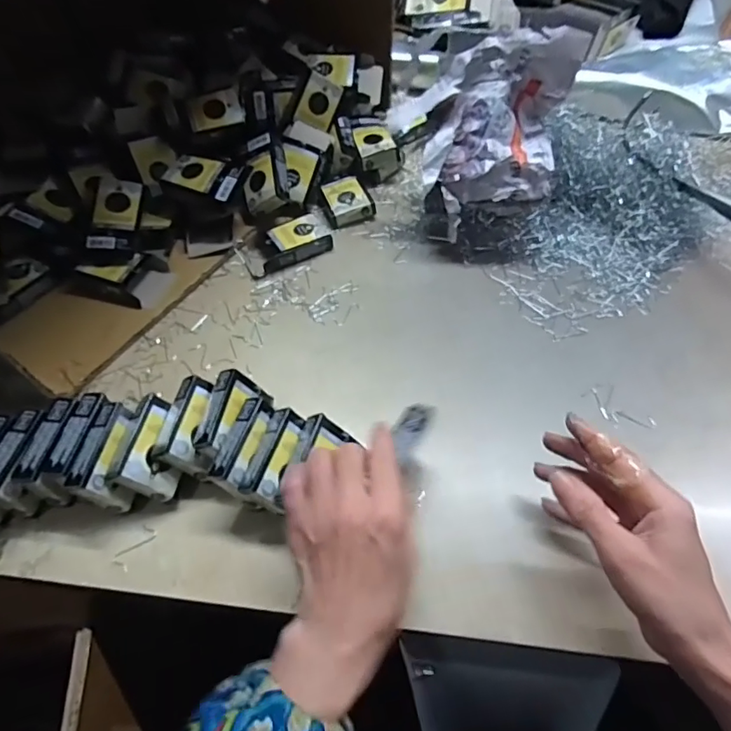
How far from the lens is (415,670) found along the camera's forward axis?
14.14 inches

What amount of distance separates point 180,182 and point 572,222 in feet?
1.47

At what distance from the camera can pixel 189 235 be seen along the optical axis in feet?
1.91

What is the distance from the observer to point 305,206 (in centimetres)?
61.4

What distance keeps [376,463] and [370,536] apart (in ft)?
0.17

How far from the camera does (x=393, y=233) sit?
1.962 ft

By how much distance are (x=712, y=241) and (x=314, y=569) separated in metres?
0.55

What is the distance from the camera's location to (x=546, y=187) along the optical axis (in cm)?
50.5

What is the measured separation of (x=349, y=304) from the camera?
0.53 meters

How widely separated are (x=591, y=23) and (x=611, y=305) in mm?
516

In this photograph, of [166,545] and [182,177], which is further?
[182,177]

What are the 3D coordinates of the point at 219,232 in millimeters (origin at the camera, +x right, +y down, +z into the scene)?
(-171, -155, 582)

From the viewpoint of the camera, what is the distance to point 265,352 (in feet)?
1.65

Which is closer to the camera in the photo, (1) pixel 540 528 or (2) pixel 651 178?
(1) pixel 540 528

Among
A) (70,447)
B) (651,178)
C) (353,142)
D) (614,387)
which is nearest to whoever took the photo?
(70,447)

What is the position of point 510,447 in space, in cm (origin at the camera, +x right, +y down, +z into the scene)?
(12.4, 7.0, 42.6)

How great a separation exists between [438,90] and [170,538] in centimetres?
48.7

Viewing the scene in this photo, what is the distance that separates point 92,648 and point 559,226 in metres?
0.61

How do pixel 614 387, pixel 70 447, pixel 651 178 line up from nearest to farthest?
pixel 70 447
pixel 614 387
pixel 651 178

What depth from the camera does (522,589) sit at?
0.36m

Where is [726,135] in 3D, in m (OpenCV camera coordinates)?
(0.481, -0.307, 0.662)

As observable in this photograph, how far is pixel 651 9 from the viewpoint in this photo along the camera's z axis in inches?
31.96
